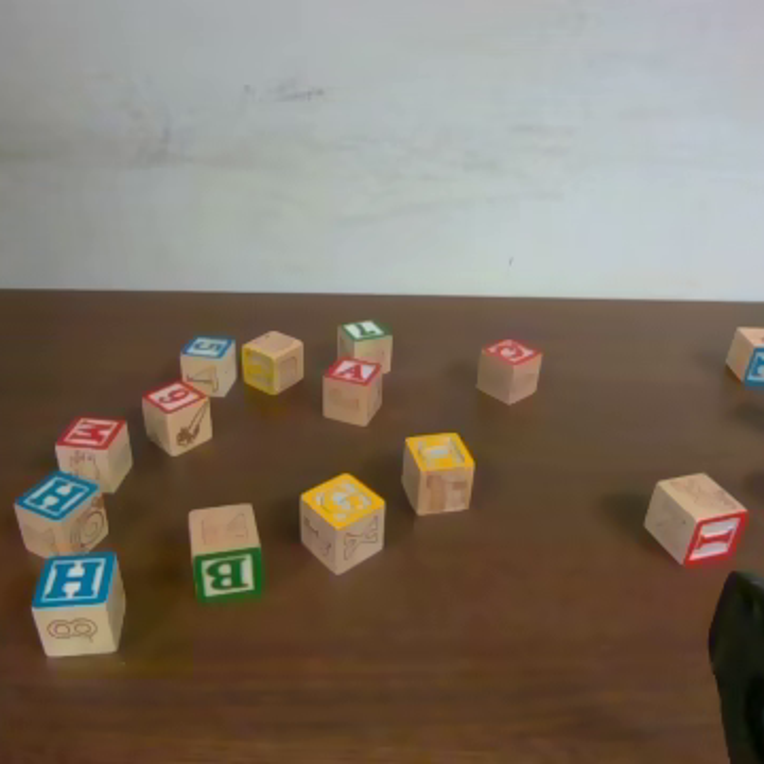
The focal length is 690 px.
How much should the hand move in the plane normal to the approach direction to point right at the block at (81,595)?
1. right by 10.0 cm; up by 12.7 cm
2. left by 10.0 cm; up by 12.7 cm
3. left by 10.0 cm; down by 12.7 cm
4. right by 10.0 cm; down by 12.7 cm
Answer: 3.
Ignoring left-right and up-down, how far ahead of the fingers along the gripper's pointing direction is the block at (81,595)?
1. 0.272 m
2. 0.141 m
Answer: 2.
